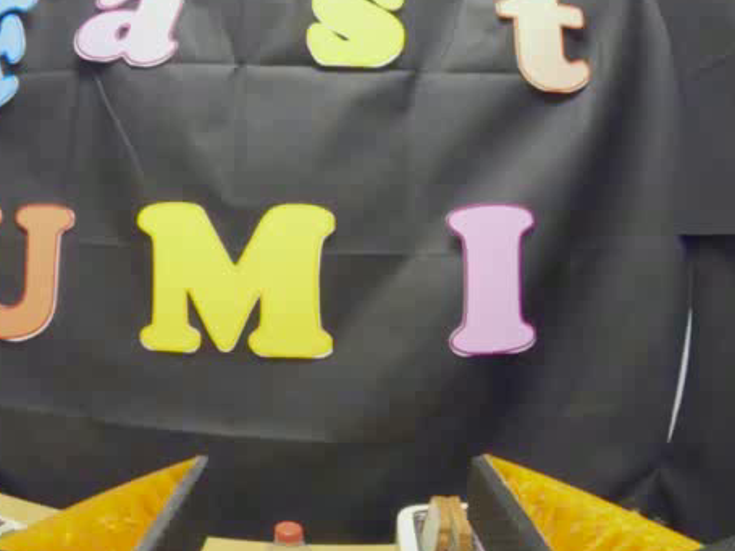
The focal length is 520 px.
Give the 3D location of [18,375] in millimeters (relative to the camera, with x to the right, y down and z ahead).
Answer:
(-686, 245, 846)

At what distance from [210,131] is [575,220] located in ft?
2.317

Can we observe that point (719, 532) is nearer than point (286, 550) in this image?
No

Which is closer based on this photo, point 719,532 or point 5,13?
point 719,532

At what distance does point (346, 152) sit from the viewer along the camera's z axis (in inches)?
36.16

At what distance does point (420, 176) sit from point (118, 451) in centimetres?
83.3

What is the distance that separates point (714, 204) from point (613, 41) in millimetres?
442

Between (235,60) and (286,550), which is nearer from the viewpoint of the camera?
(286,550)

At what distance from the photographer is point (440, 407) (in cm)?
91.8

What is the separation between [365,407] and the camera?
2.980ft

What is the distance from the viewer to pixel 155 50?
2.937 feet

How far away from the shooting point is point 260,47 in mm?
906

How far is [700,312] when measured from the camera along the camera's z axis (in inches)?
33.94

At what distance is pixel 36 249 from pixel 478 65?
963mm

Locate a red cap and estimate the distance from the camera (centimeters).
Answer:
(289, 532), 51.4 centimeters

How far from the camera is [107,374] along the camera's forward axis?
875 mm

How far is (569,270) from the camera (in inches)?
36.46

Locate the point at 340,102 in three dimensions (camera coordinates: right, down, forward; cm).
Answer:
(-5.0, -36.5, 91.4)
